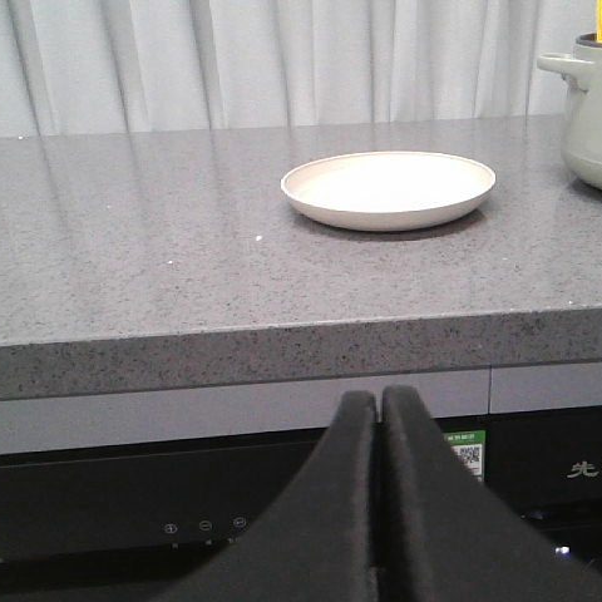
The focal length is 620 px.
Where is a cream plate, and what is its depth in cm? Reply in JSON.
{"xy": [385, 191], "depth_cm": 61.0}
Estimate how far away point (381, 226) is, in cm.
50.3
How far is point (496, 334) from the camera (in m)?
0.398
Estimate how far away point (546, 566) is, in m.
0.064
